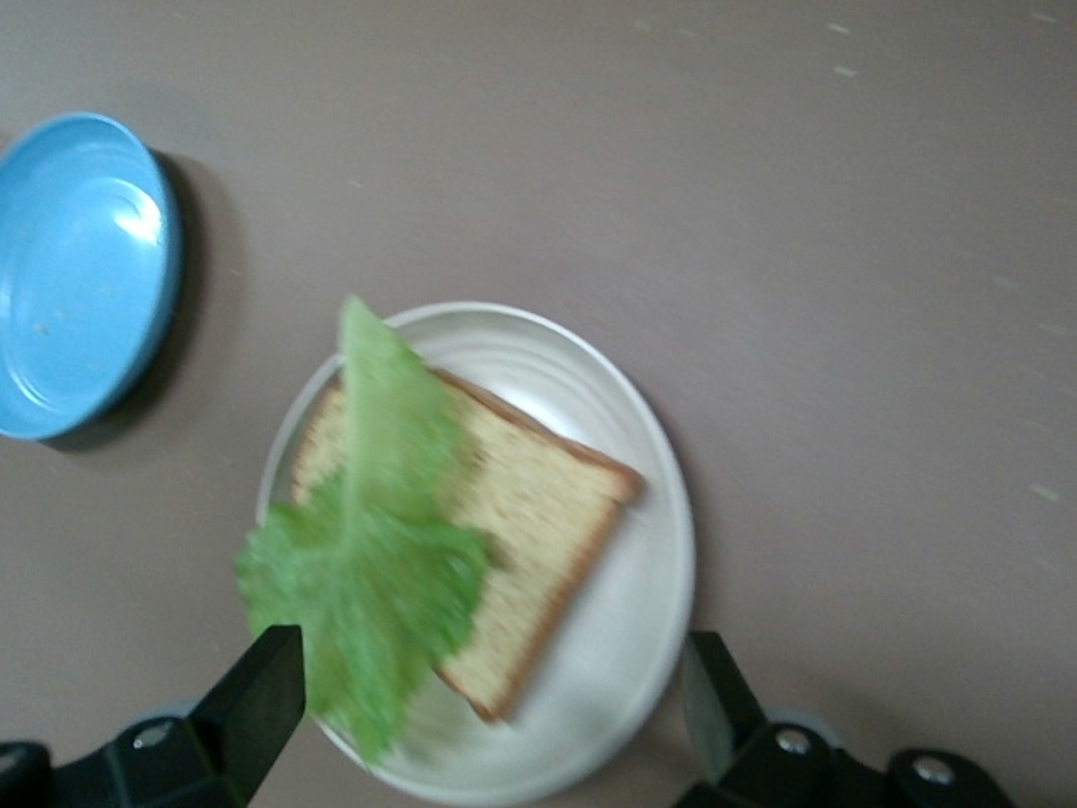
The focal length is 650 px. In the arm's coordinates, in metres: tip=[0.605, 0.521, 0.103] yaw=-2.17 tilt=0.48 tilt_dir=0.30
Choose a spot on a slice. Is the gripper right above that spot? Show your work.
Slice: pixel (547, 497)
Going straight down, the gripper lands at: (612, 598)
Offset right in the image ~ -0.020 m
Offset up in the image ~ 0.040 m
Image right, in the arm's axes = (cos(yaw), sin(yaw)) = (cos(-2.17), sin(-2.17)) = (-0.564, -0.826)
Image up, in the arm's axes = (-sin(yaw), cos(yaw)) = (0.826, -0.564)
Move = offset right * image right + offset up * image up = -0.020 * (-0.564, -0.826) + 0.040 * (0.826, -0.564) = (0.044, -0.006) m
Goal = tip + move = (0.605, 0.521) + (0.044, -0.006) = (0.649, 0.515) m
Length of the move = sqrt(0.044**2 + (-0.006)**2) = 0.044 m
Lined up (within 0.02 m)? 0.044 >= 0.02, so no
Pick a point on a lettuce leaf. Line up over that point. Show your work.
Lettuce leaf: pixel (360, 564)
Going straight down, the gripper lands at: (612, 598)
Offset right in the image ~ -0.087 m
Offset up in the image ~ 0.016 m
Image right, in the arm's axes = (cos(yaw), sin(yaw)) = (cos(-2.17), sin(-2.17)) = (-0.564, -0.826)
Image up, in the arm's axes = (-sin(yaw), cos(yaw)) = (0.826, -0.564)
Move = offset right * image right + offset up * image up = -0.087 * (-0.564, -0.826) + 0.016 * (0.826, -0.564) = (0.062, 0.063) m
Goal = tip + move = (0.605, 0.521) + (0.062, 0.063) = (0.667, 0.584) m
Length of the move = sqrt(0.062**2 + 0.063**2) = 0.088 m
Lined up already (within 0.02 m)? 0.088 >= 0.02, so no
